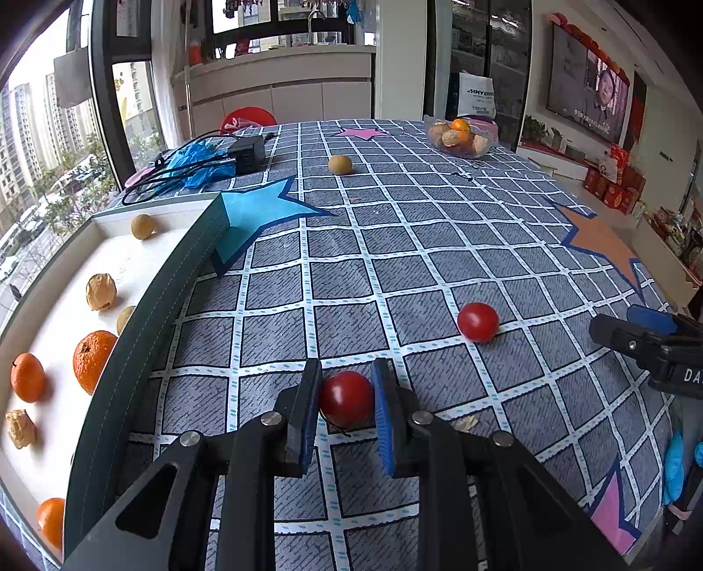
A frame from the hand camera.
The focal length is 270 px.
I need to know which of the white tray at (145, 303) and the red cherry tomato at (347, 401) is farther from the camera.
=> the white tray
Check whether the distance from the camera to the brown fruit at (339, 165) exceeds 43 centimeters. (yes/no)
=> no
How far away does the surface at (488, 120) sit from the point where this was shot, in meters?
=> 1.282 meters
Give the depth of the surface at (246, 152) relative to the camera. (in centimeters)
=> 28.6 centimeters
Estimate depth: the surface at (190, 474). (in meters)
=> 0.050 meters
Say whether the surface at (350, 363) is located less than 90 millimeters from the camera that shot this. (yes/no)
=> no
